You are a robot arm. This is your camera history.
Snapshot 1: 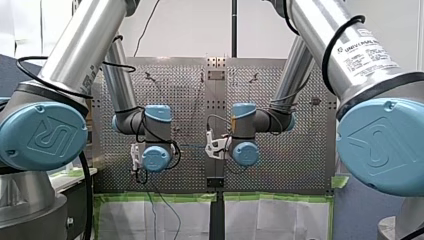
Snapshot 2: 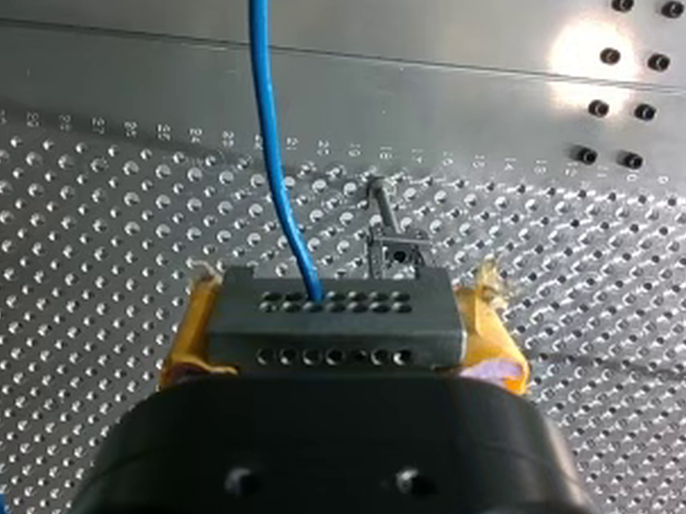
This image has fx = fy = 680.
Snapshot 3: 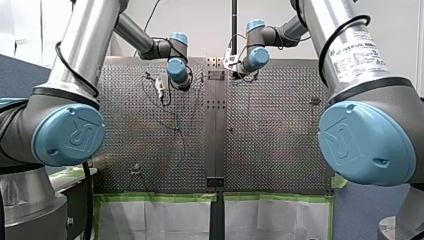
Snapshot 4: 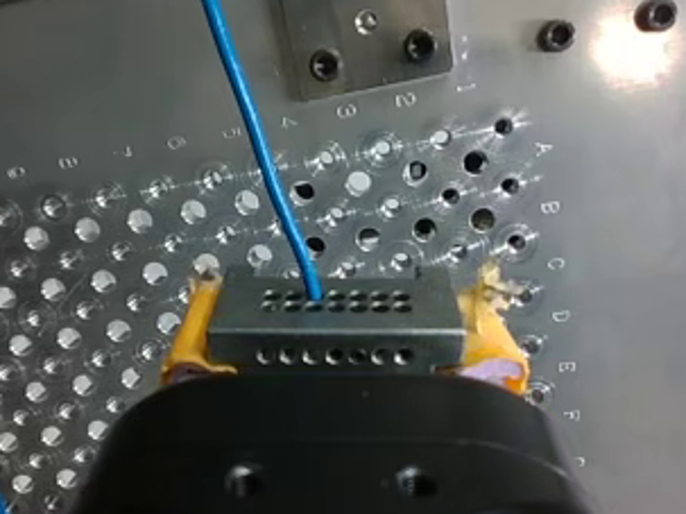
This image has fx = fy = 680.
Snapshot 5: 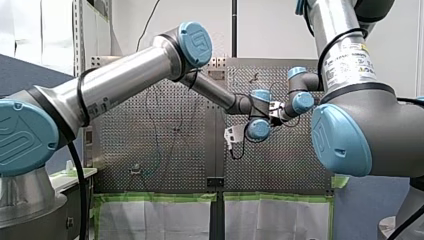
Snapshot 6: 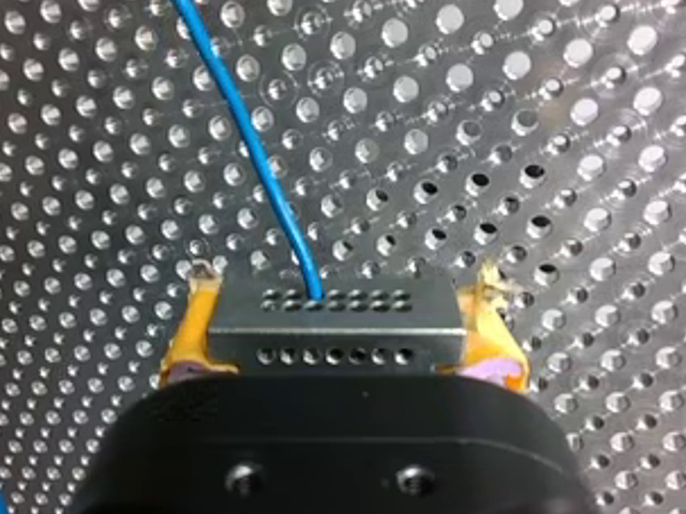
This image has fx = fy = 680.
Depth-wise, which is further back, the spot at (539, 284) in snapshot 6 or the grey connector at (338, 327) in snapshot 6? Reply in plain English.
I think the spot at (539, 284) in snapshot 6.
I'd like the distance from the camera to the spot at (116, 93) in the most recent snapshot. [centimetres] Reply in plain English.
Estimated at 29.0 centimetres.
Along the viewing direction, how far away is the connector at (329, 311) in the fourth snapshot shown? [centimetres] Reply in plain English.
Its depth is about 11.7 centimetres.
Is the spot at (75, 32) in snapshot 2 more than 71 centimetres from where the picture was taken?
nope
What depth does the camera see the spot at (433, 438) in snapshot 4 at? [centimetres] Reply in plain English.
7.7 centimetres or so.
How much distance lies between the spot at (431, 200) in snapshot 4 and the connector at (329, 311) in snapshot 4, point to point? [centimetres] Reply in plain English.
Just about 12.6 centimetres.
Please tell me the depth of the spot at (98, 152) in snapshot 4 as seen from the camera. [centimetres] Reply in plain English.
I'd estimate 23.9 centimetres.
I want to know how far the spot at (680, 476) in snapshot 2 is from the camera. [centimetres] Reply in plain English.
It's 53.1 centimetres away.
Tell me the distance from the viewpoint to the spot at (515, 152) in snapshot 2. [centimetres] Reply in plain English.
43.5 centimetres.
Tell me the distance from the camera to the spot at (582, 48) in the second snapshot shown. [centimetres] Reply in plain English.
Roughly 41.4 centimetres.
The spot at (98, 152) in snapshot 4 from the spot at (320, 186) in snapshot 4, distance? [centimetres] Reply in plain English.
roughly 7.9 centimetres
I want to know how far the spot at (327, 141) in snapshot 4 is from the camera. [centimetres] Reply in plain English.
Its depth is about 23.2 centimetres.
